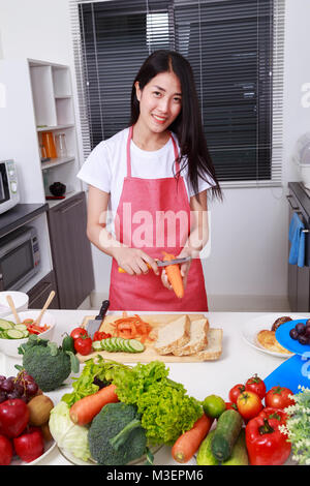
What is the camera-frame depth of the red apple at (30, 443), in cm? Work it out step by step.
Edges: (29, 427), (29, 463)
Real size across the line of sight ≈ 6.7 cm
Apparent size = 463 - 427 = 36 px
Focal length ≈ 440 px
Depth = focal length × real size / apparent size = 440 × 6.7 / 36 = 81.9 cm
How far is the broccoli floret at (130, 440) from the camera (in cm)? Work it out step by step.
Edges: (117, 402), (117, 465)
Real size across the line of sight ≈ 11.2 cm
Apparent size = 465 - 402 = 63 px
Depth = focal length × real size / apparent size = 440 × 11.2 / 63 = 78.2 cm
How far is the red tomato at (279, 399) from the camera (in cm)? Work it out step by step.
Edges: (264, 400), (293, 400)
Real size across the line of sight ≈ 6.0 cm
Apparent size = 293 - 264 = 29 px
Depth = focal length × real size / apparent size = 440 × 6.0 / 29 = 91.0 cm
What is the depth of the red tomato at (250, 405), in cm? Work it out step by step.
Edges: (247, 390), (247, 420)
Real size across the line of sight ≈ 6.0 cm
Apparent size = 420 - 390 = 30 px
Depth = focal length × real size / apparent size = 440 × 6.0 / 30 = 88.0 cm
